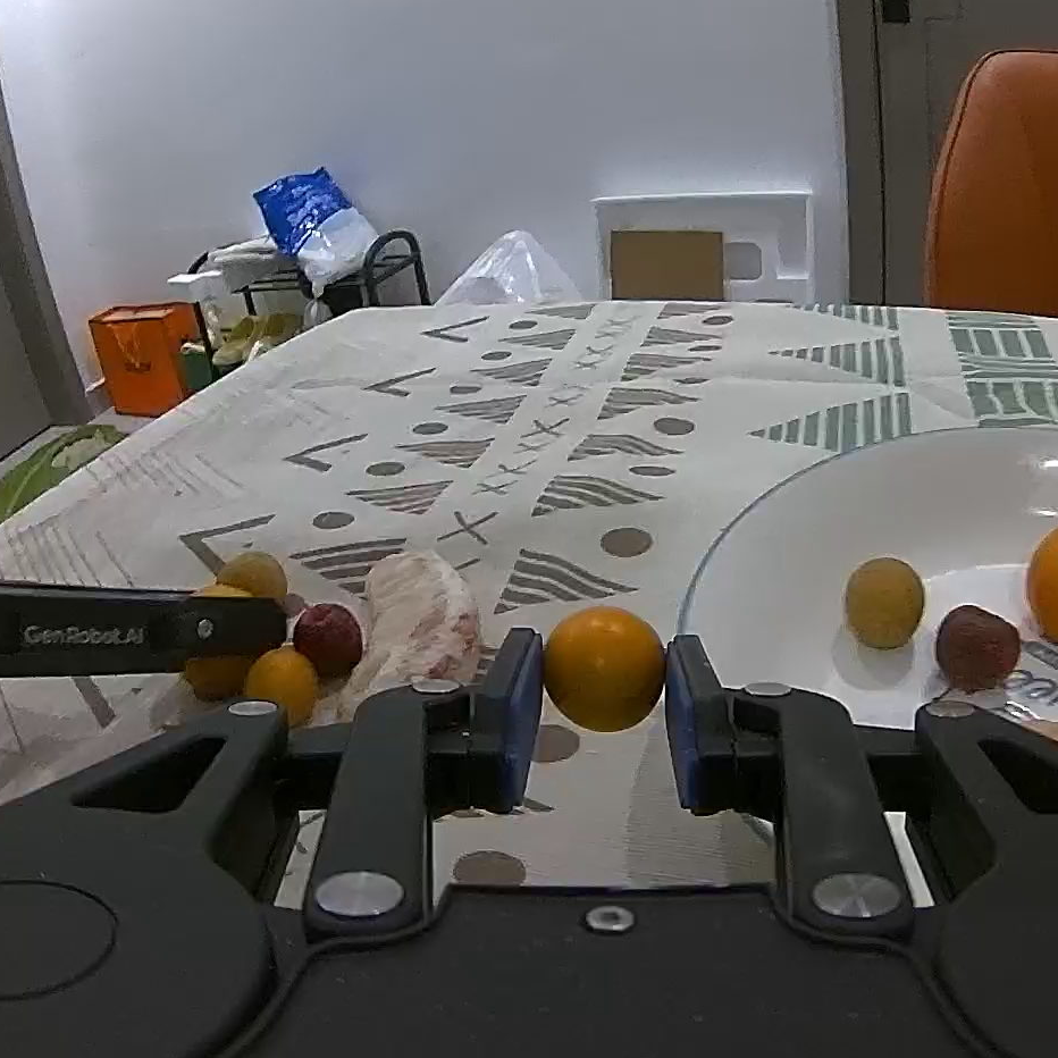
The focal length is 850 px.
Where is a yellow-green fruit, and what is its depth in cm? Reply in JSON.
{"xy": [884, 597], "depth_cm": 23.6}
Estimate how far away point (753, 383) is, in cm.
41.7
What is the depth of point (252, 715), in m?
0.085
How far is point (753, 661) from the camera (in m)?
0.221
